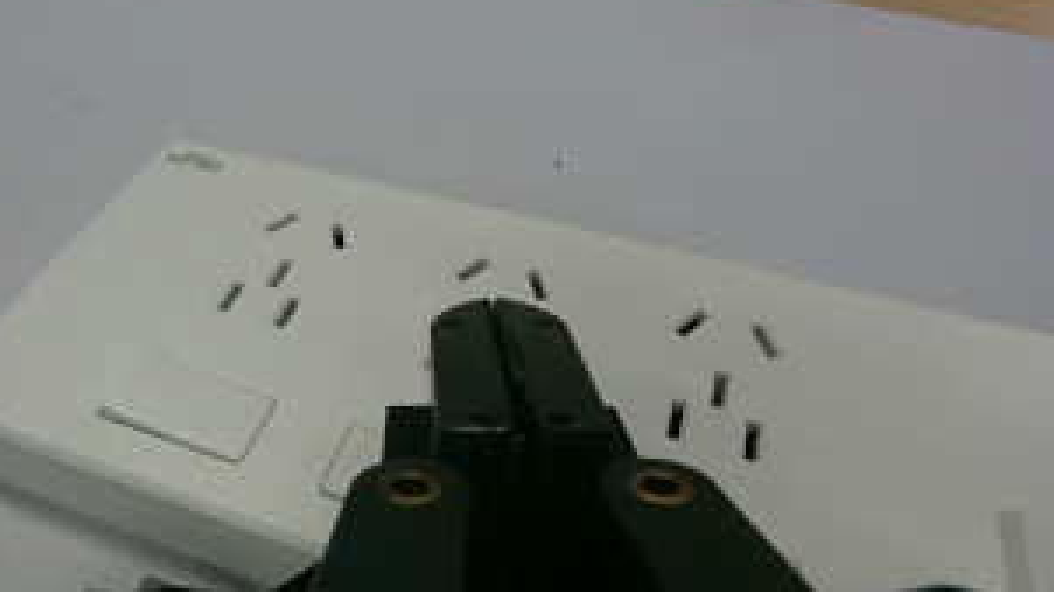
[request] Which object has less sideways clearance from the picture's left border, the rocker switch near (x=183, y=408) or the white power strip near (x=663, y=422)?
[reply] The rocker switch
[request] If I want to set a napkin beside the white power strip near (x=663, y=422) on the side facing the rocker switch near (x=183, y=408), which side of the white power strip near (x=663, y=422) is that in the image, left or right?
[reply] Left
